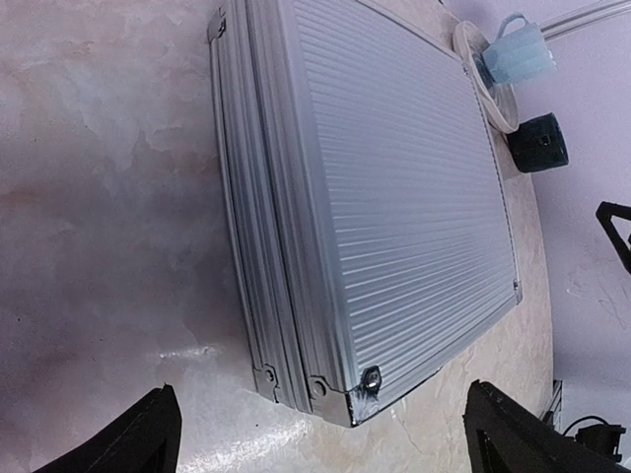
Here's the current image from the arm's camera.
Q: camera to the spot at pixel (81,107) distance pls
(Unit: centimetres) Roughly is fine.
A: 12 cm
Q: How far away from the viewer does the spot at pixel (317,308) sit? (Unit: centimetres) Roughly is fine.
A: 12 cm
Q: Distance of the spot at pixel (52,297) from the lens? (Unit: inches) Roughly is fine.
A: 4 in
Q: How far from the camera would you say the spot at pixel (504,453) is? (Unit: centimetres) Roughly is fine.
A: 7 cm
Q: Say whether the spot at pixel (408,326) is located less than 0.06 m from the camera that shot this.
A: No
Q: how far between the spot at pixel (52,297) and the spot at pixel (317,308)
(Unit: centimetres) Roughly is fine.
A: 10 cm
